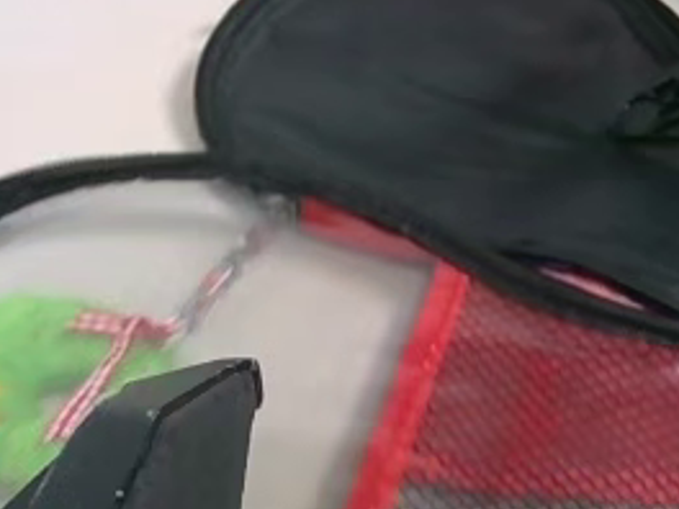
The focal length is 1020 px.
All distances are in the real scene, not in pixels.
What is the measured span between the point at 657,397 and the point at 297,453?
0.102m

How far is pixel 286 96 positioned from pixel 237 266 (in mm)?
94

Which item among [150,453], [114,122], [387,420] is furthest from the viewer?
[114,122]

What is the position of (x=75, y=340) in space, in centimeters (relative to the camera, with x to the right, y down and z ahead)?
(-7.6, 2.6, 30.7)

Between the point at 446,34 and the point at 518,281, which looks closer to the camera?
the point at 518,281

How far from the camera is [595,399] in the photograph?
28.0 cm

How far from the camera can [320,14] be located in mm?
441

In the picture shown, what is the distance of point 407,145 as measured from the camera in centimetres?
37.5

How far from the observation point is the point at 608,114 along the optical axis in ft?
1.265

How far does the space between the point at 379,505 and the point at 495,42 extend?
23.1cm

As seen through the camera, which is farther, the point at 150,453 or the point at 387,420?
the point at 387,420

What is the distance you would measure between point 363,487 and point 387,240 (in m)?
0.100

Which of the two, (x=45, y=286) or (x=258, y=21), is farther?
(x=258, y=21)

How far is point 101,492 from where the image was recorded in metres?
0.071

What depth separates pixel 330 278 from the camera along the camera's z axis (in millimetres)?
325

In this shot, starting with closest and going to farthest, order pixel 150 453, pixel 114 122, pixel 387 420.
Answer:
pixel 150 453 < pixel 387 420 < pixel 114 122

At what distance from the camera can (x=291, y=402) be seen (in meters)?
0.287

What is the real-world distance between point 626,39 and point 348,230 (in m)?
0.165

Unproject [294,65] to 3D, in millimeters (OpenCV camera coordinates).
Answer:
(-17, -75, 414)

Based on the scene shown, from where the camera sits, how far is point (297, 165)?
36.4 cm

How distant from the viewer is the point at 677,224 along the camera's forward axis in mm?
339

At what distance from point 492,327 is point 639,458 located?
61mm

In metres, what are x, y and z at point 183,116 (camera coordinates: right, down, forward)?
(-0.057, -0.051, 0.398)
